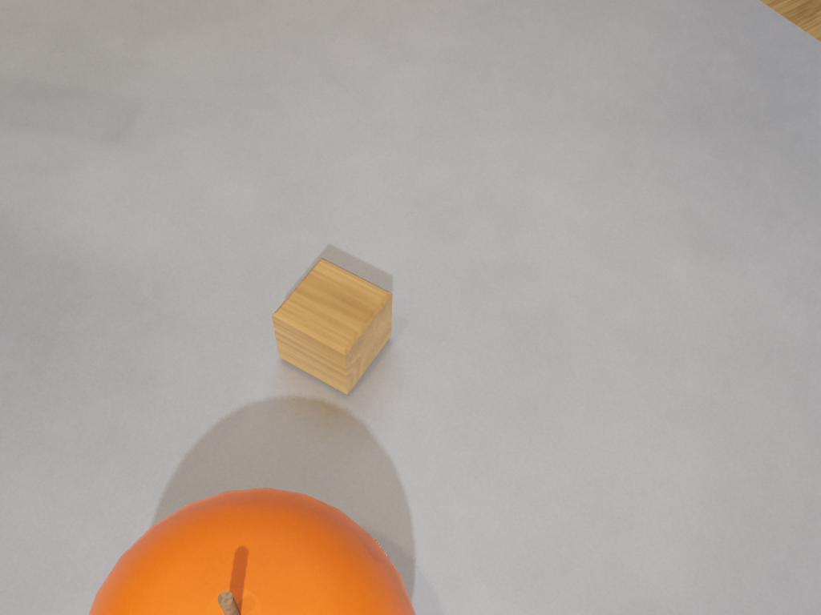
The cube at pixel (333, 324) — depth? Answer in a sentence. -> The z-distance from the camera to the cube at pixel (333, 324) is 232 millimeters.
Find the distance between the point at (321, 504) and the cube at pixel (333, 324). Answer in a sentence. -> The 3D distance between the point at (321, 504) and the cube at pixel (333, 324) comes to 64 millimeters.
Is it the point at (321, 504) or the point at (734, 544) that's farther from the camera? Answer in a sentence. -> Of the point at (321, 504) and the point at (734, 544), the one sitting further away is the point at (734, 544).
Going by depth from the camera, is the point at (81, 598) the nearer one relative to the point at (719, 304)? -> Yes
